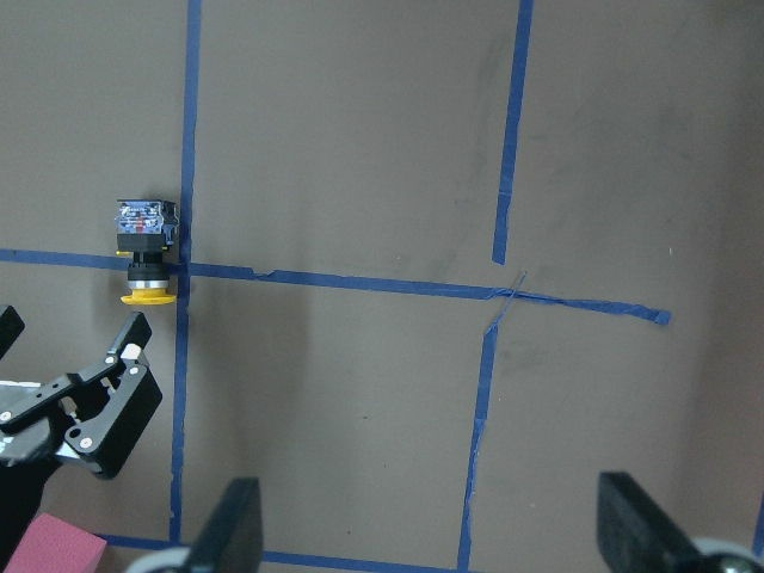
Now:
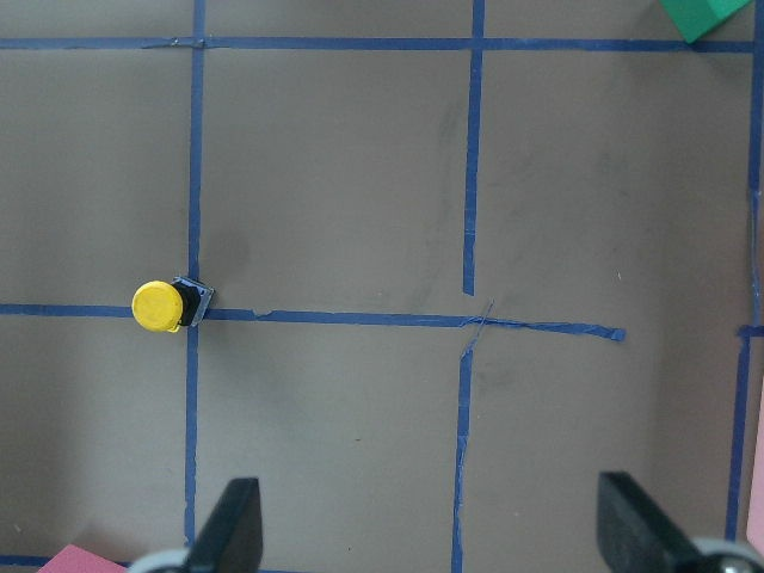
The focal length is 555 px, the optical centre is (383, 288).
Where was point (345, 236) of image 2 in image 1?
[362, 189]
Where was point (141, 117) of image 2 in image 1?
[128, 34]
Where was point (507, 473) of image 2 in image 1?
[527, 461]
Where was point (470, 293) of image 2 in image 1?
[501, 261]
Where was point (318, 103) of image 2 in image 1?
[337, 28]
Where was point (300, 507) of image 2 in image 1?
[297, 486]
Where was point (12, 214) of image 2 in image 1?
out of view
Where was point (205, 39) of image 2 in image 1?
out of view
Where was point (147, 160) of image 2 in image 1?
[134, 87]
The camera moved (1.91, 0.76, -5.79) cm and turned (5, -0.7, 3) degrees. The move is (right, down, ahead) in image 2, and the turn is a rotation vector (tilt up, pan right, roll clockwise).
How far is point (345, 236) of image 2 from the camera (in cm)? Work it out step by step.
In image 1: (362, 189)
Lens distortion: small
Corrected for the turn = (362, 189) rotated by (-5, 0.7, -3) degrees = (365, 239)
Disparity in x = 365 − 345 = 20 px
Pixels from centre = 365 − 383 = -18 px
Depth = (focal length × move right − pixels from centre × move ahead) ÷ disparity = (555 × 1.91 − (-18) × (-5.79)) ÷ 20 = (1060.05 − 104.22) ÷ 20 = 955.83 ÷ 20 = 47.8 cm
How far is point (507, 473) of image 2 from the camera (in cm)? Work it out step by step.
In image 1: (527, 461)
Lens distortion: small
Corrected for the turn = (527, 461) rotated by (-5, 0.7, -3) degrees = (549, 508)
Disparity in x = 549 − 507 = 42 px
Pixels from centre = 549 − 383 = 166 px
Depth = (focal length × move right − pixels from centre × move ahead) ÷ disparity = (555 × 1.91 − 166 × (-5.79)) ÷ 42 = (1060.05 − (-961.14)) ÷ 42 = 2021.19 ÷ 42 = 48.1 cm
